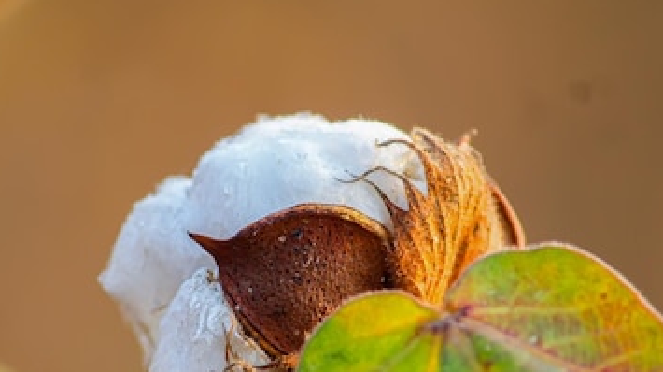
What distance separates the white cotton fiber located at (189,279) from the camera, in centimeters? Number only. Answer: 27.4
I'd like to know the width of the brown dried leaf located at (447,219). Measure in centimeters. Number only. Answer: 1.9
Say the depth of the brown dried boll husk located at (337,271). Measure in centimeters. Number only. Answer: 26.8
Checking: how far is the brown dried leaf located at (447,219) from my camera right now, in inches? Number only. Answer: 10.8
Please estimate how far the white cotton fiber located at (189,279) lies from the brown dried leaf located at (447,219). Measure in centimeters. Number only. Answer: 3.0
